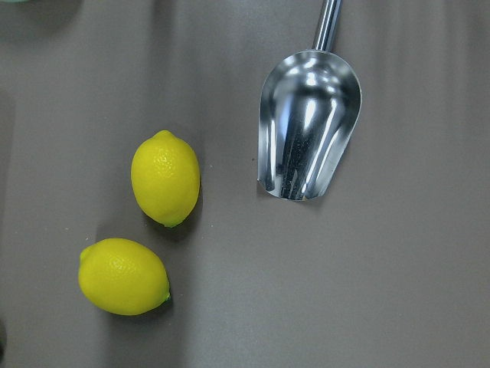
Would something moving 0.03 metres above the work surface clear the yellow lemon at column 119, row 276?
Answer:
No
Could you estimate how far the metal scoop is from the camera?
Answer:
0.347 metres
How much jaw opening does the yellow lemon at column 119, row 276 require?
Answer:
0.080 metres
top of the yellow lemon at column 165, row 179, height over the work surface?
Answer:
0.062 metres
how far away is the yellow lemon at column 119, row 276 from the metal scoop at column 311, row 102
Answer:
0.243 metres
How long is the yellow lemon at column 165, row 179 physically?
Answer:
0.091 metres
